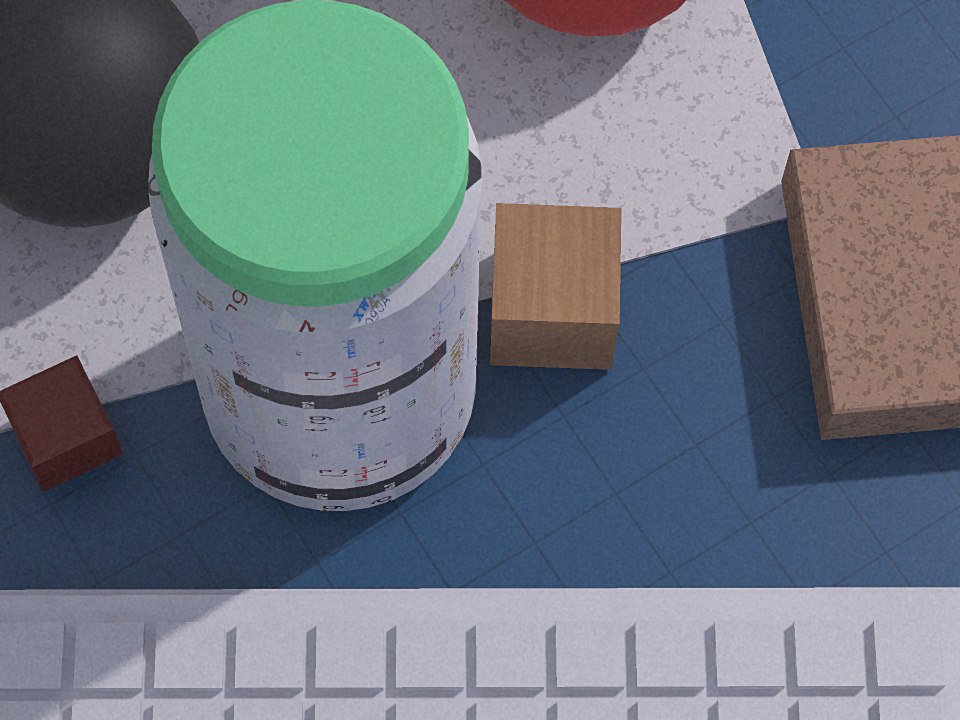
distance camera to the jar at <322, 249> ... 49 centimeters
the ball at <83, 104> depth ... 59 centimeters
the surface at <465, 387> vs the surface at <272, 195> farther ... the surface at <465, 387>
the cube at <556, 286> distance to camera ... 61 centimeters
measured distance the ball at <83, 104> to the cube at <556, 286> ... 12 centimeters
